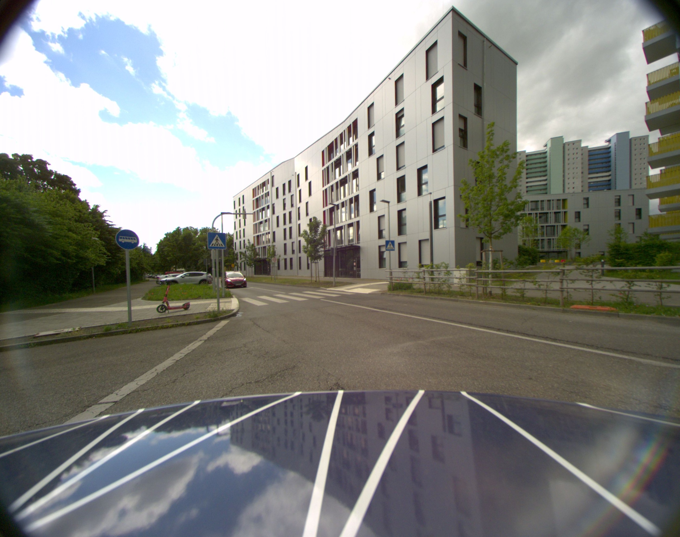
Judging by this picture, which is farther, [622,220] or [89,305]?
[622,220]

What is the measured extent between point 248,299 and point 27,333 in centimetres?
792

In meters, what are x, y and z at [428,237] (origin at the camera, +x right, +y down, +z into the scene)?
(6.56, -2.55, 18.02)

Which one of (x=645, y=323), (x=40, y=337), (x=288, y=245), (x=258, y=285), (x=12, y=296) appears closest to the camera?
(x=645, y=323)

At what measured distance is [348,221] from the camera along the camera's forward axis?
94.1ft

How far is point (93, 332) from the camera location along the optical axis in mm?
7137

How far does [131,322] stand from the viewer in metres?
8.24

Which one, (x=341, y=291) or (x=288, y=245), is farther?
(x=288, y=245)

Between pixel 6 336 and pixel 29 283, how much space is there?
372 inches

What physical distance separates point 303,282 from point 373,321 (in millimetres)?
17890

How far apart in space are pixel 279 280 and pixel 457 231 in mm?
22275

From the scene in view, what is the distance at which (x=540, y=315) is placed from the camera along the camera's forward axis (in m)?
7.10

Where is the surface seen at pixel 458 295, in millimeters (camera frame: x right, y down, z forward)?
(4901, 1006, 10026)

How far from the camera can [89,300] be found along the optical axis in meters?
13.6

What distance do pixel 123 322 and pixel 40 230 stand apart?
7.43m

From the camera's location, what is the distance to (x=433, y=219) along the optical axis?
17.6m

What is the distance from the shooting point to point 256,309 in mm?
10300

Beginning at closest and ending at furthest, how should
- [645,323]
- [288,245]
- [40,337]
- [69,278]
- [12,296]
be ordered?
[645,323], [40,337], [12,296], [69,278], [288,245]

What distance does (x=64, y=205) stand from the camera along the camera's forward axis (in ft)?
55.0

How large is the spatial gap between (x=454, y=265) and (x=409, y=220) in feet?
18.0

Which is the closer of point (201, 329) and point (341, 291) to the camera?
point (201, 329)

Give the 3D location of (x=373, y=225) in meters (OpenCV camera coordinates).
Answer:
(3.17, -4.49, 23.68)

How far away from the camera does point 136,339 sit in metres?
6.49
